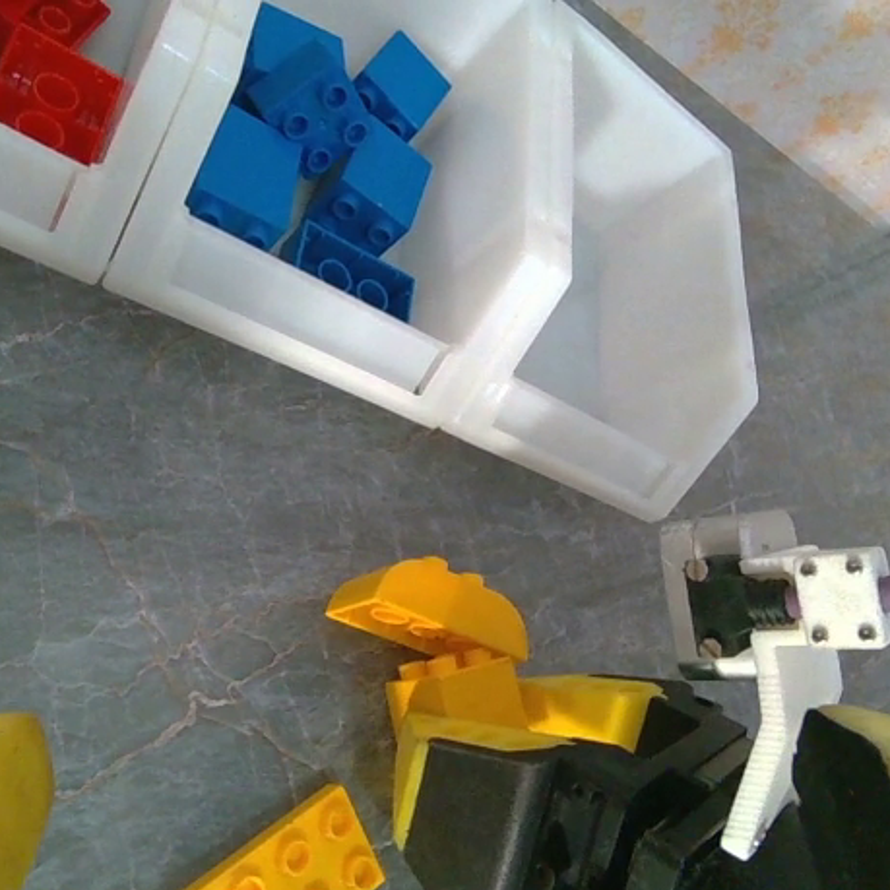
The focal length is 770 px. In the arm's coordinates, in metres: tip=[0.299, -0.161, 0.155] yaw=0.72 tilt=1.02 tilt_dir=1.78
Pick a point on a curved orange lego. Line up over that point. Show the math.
Curved orange lego: at (423, 605)
Going straight down, the gripper lands at: (86, 764)
Error right in the image ~ 0.086 m
Error up in the image ~ 0.047 m
Image right, in the arm's axes = (cos(yaw), sin(yaw)) = (cos(0.72), sin(0.72)) = (0.752, 0.659)
Image up, in the arm's axes = (-sin(yaw), cos(yaw)) = (-0.659, 0.752)
Move = error right * image right + error up * image up = 0.086 * (0.752, 0.659) + 0.047 * (-0.659, 0.752) = (0.034, 0.092) m
Target = tip + move = (0.299, -0.161) + (0.034, 0.092) = (0.333, -0.069) m
Length of the move = sqrt(0.034**2 + 0.092**2) = 0.098 m
Lined up to begin with (within 0.02 m)? 0.098 >= 0.02, so no
